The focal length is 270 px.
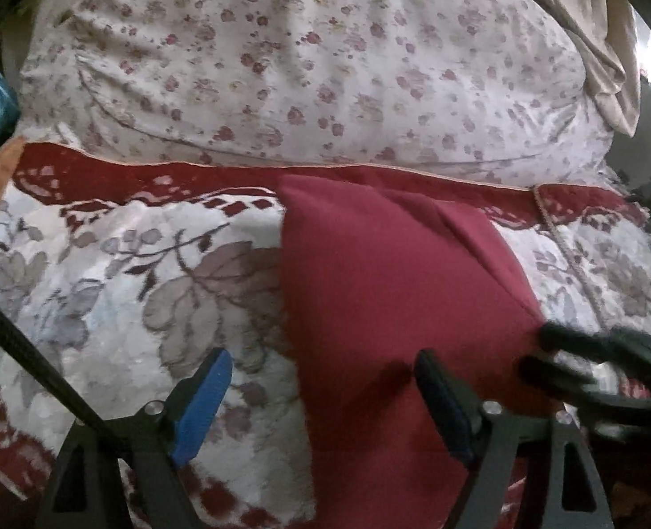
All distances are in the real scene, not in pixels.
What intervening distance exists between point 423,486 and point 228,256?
0.747ft

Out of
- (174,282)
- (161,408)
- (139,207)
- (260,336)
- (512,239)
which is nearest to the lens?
(161,408)

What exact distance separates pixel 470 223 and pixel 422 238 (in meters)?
0.057

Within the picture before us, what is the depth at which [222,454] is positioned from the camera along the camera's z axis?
0.132 m

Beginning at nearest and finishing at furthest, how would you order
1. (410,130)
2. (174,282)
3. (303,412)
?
1. (303,412)
2. (174,282)
3. (410,130)

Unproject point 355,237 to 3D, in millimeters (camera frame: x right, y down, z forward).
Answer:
(19, -18, 175)

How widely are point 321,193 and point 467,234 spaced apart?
0.392 ft

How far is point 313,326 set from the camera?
138mm

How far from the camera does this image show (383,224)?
19.1 cm

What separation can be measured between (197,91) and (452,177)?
0.461 metres

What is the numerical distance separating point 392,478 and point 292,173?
386 millimetres

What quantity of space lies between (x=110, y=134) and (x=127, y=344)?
40.8cm

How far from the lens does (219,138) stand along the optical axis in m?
0.374

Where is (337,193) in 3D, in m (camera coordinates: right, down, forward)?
(0.009, -0.057, 0.214)

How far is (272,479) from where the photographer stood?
0.127m

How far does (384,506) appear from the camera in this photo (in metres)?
0.080

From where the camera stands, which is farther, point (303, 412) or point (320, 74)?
point (320, 74)

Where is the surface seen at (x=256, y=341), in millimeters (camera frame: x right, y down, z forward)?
(-50, 55, 185)

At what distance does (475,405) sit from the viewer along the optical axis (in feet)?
0.213

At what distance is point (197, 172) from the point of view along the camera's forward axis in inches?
14.46

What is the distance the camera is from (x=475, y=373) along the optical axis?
0.116 metres

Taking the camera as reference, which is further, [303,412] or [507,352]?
[303,412]

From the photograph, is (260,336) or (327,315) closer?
(327,315)
